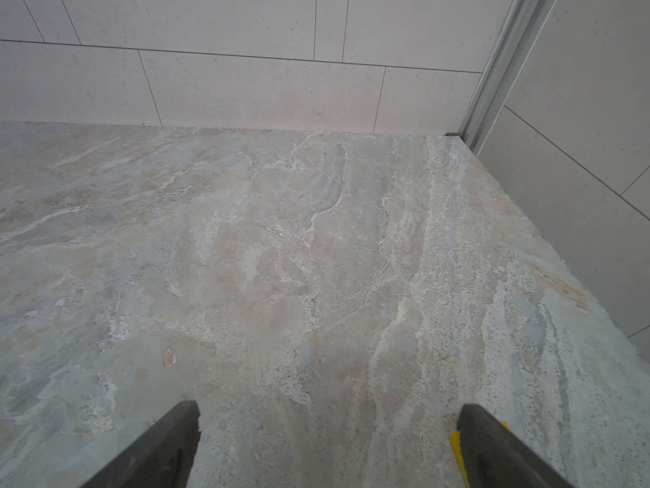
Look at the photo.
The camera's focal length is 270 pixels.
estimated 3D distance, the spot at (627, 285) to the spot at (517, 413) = 189 mm
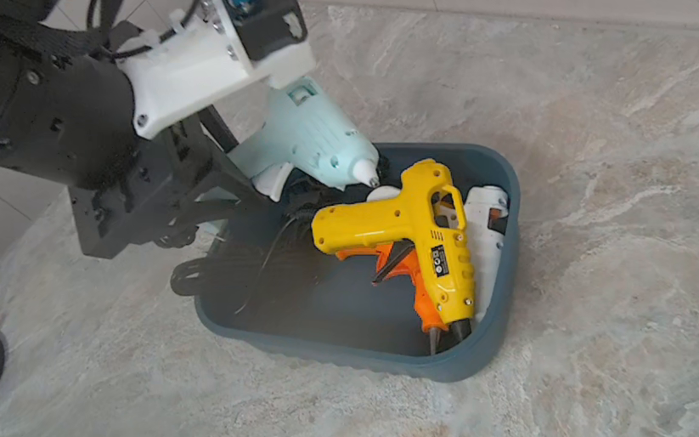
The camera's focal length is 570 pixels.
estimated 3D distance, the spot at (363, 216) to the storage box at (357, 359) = 95 mm
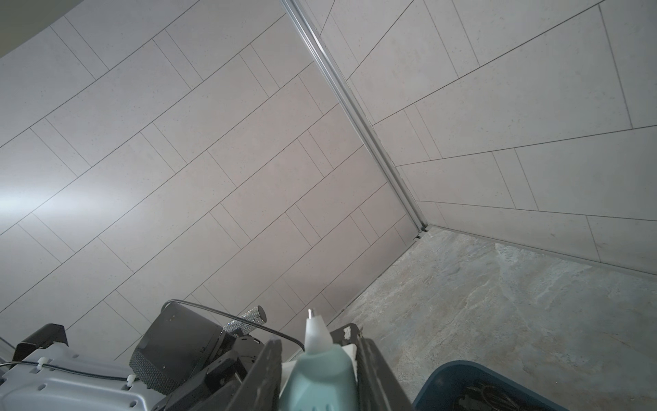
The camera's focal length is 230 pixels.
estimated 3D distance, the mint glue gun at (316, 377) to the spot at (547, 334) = 437 mm
